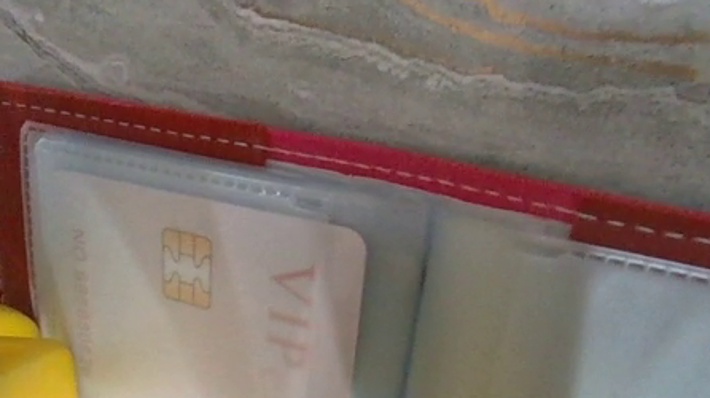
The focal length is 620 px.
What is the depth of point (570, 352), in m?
0.079
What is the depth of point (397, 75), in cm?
8.1
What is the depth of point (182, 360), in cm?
10.1
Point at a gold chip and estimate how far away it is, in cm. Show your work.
Pixel: (185, 268)
Edges: (187, 231), (187, 303)
Size in the image = 303 - 231 = 72 px
True size ≈ 1.1 cm
Depth = focal length * true size / size in the image = 620 * 1.1 / 72 = 9.5 cm
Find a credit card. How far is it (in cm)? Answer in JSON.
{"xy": [198, 333], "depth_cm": 9.8}
